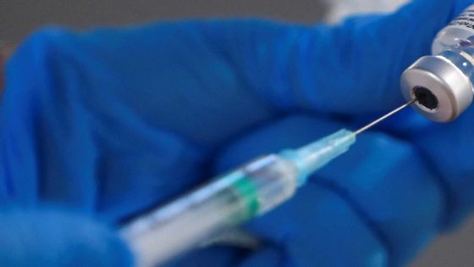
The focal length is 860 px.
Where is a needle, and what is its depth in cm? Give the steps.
Position in the image: (384, 117)
Opposite edges: (355, 133), (417, 99)
Apparent size = √((417 - 355)² + (133 - 99)²) = 71 px
True size ≈ 1.6 cm
Depth = focal length × true size / apparent size = 860 × 1.6 / 71 = 19.4 cm
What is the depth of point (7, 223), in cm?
13.2
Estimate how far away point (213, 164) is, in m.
0.232
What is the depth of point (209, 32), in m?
0.236
